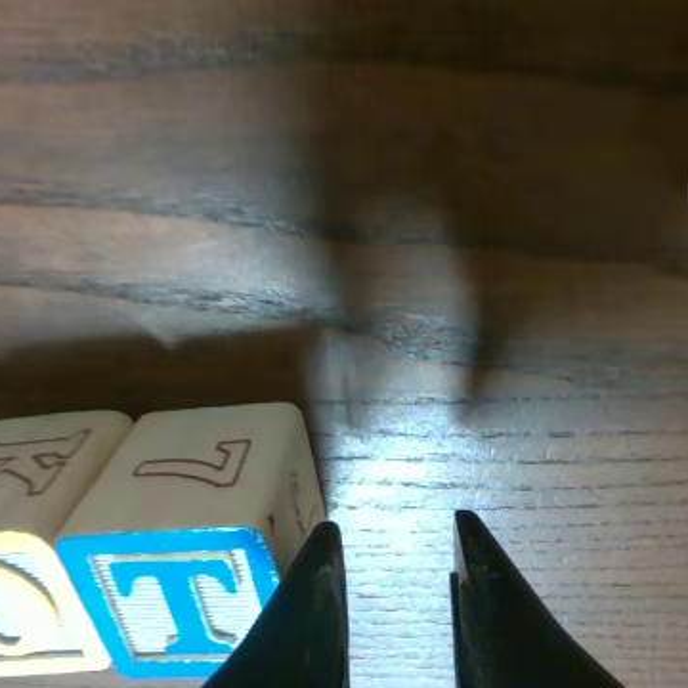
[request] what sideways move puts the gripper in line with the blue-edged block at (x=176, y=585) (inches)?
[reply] left 1.1
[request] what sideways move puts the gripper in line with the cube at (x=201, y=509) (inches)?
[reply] left 0.9
